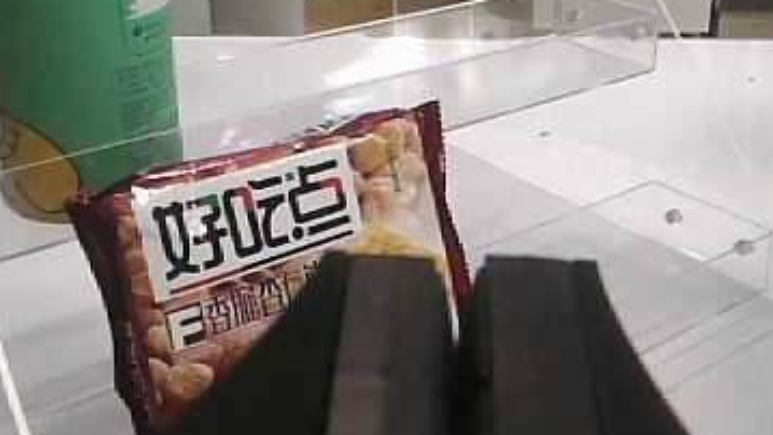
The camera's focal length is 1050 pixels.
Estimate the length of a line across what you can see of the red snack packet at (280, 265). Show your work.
True size: about 13.3 cm
Edges: (107, 314), (450, 219)
Apparent size = sqrt((450 - 107)^2 + (314 - 219)^2) = 356 px
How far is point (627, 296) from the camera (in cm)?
52.2
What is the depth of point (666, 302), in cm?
51.8
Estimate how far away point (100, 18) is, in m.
0.355
